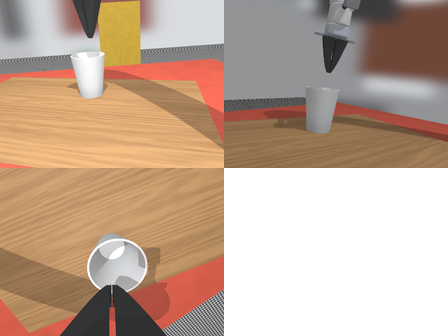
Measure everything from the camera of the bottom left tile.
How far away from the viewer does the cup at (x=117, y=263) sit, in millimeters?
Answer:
298
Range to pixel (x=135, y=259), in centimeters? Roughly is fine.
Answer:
25
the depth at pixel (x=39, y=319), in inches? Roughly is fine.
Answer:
14
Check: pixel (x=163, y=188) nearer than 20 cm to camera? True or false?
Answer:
false
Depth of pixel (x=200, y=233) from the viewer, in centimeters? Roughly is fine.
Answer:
32
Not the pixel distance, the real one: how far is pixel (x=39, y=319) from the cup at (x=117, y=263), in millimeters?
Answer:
257
